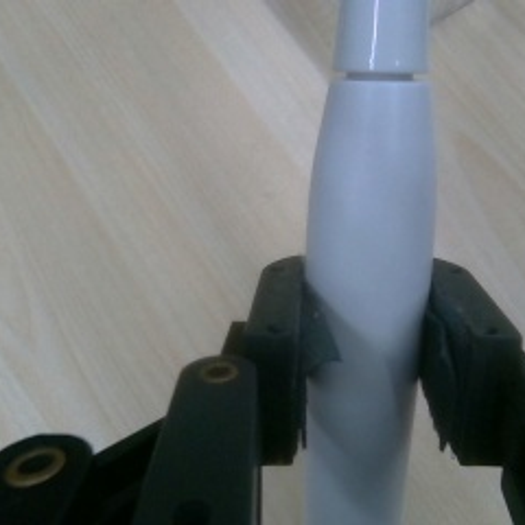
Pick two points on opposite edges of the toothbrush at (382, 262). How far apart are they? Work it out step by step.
True size ≈ 2.2 cm
Opposite edges: (307, 262), (429, 262)
Size in the image = 429 - 307 = 122 px
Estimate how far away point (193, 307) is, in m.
0.19
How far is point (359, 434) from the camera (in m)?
0.09
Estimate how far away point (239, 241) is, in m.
0.20
